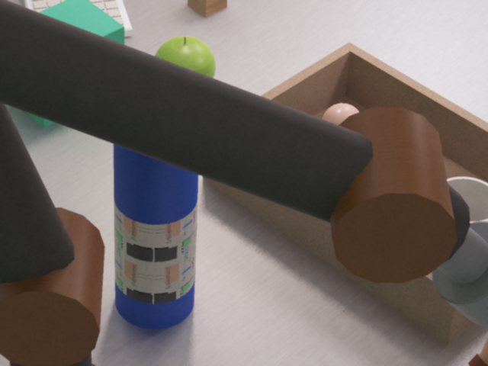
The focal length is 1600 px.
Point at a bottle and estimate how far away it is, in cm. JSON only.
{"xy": [153, 239], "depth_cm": 165.0}
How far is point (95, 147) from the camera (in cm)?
196.6
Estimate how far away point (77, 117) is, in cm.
129.5
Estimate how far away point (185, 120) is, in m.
1.30
